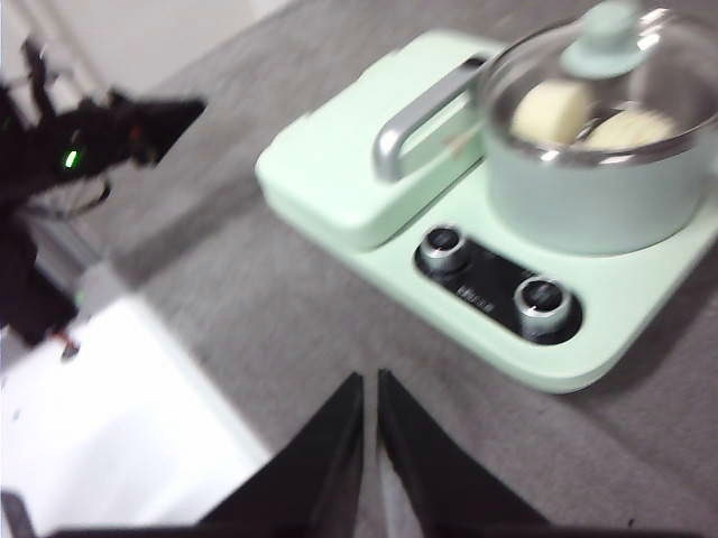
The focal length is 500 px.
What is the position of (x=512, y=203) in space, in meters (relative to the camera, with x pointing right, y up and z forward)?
(0.106, 0.047, 0.371)

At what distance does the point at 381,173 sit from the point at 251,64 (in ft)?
1.679

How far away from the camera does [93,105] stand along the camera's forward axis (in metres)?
0.430

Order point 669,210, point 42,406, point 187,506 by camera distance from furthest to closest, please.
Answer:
point 42,406, point 187,506, point 669,210

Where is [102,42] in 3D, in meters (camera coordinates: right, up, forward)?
(-0.680, 0.579, 1.302)

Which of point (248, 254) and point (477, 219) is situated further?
point (248, 254)

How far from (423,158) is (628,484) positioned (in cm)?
27.2

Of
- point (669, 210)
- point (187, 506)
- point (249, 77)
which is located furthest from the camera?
point (249, 77)

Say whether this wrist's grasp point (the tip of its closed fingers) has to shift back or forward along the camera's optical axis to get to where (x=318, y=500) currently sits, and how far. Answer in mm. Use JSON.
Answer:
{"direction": "back", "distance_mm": 52}

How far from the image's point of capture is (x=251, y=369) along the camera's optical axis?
429mm

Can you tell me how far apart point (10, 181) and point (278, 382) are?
266 mm

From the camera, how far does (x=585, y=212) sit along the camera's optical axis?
0.331 metres

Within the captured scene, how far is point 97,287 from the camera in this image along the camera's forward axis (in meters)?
0.545

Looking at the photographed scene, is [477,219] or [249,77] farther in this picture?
[249,77]

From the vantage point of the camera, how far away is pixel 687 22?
0.342 m

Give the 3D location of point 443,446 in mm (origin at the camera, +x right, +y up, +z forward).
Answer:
(13, -30, 85)

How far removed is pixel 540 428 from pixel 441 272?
0.126 meters

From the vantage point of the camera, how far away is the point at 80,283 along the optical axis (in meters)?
0.557

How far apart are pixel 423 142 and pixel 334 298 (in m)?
0.157

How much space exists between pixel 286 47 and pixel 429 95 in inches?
19.39

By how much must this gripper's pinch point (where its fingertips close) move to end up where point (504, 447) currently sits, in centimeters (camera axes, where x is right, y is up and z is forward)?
(9.0, -9.2, 21.8)

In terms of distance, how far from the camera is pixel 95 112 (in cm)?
42.7

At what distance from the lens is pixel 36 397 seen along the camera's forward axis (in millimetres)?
465

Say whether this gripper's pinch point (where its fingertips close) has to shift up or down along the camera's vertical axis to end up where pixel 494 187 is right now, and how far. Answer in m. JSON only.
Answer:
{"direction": "up", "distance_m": 0.091}

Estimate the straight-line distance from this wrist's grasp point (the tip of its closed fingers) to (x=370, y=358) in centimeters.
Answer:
29.0

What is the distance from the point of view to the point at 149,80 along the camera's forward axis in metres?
1.419

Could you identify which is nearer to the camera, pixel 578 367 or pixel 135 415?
pixel 578 367
